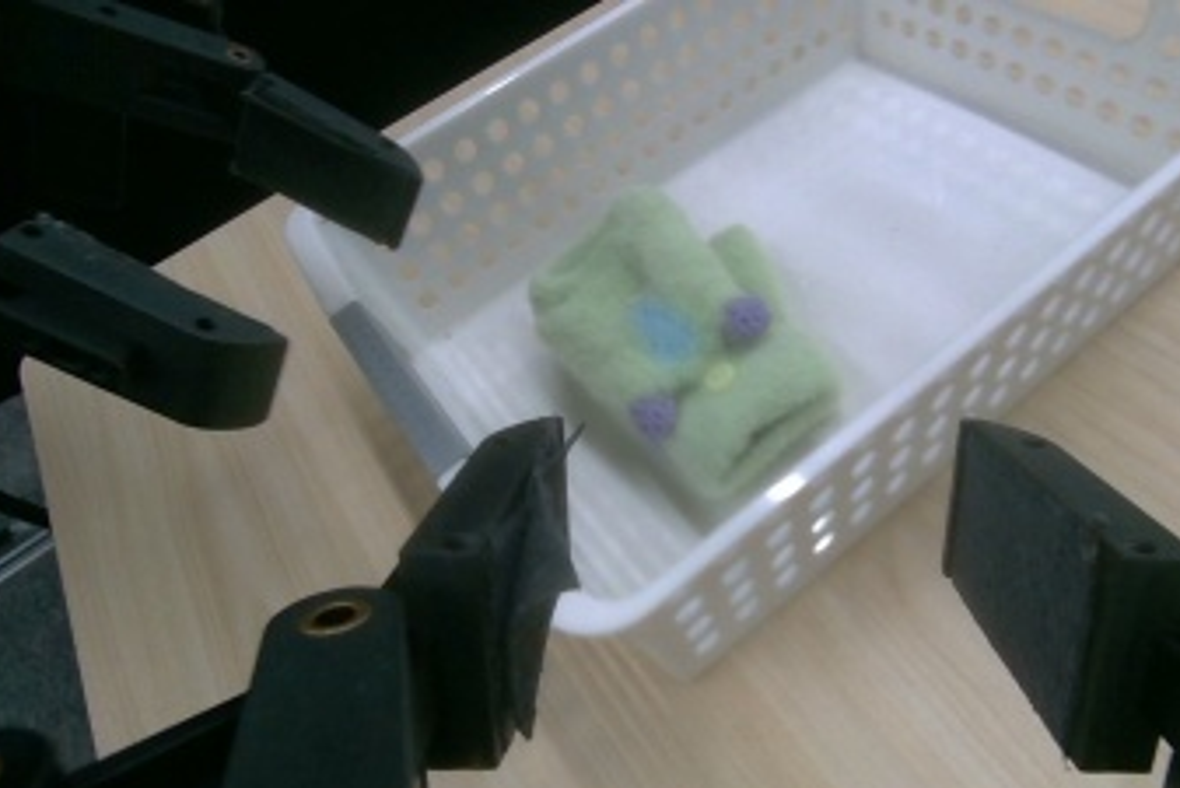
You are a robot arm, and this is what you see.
I need the width of the small green cloth @ 660,316. Measure in centimeters. Digits only.
8
